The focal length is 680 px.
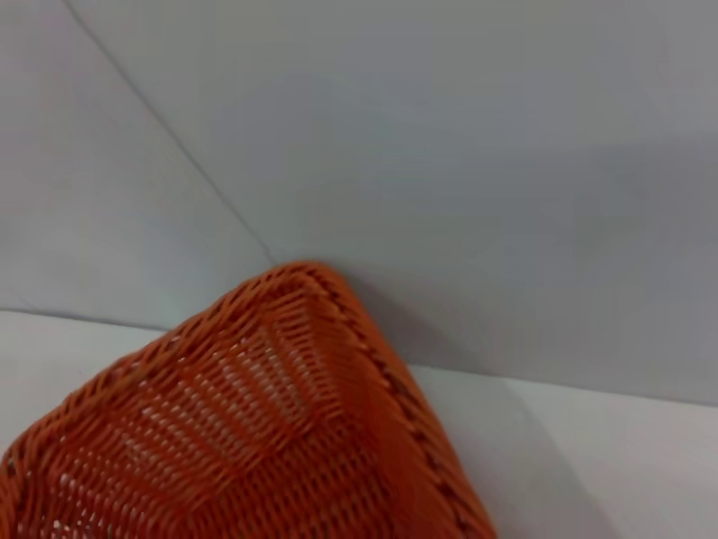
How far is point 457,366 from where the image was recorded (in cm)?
38.2

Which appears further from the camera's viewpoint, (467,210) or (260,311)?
(260,311)

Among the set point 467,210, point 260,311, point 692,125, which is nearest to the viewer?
point 692,125

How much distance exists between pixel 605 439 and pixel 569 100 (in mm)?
184

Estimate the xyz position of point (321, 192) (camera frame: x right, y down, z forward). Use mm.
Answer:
(-20, -35, 299)

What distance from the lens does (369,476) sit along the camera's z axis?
1.200 ft

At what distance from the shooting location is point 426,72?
220 mm

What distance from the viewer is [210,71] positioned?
267mm

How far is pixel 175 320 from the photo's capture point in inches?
20.70

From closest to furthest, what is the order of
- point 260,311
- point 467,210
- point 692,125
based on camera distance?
point 692,125 → point 467,210 → point 260,311

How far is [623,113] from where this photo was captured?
201 millimetres

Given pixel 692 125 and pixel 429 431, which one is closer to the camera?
pixel 692 125

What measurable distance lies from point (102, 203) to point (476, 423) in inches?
9.92

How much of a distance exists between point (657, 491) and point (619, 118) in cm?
17.7

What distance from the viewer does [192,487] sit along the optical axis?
1.312ft

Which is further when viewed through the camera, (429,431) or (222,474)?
(222,474)

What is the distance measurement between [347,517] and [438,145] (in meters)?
0.213

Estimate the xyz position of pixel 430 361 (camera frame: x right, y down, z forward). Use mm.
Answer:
(37, 52, 391)

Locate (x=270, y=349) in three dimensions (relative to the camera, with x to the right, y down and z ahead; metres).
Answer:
(-0.054, 0.044, 0.382)

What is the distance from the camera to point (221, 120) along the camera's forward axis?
289 millimetres

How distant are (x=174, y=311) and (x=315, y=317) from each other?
0.624 ft

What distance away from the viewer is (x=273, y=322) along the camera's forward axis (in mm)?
370

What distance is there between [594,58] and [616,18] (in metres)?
0.014
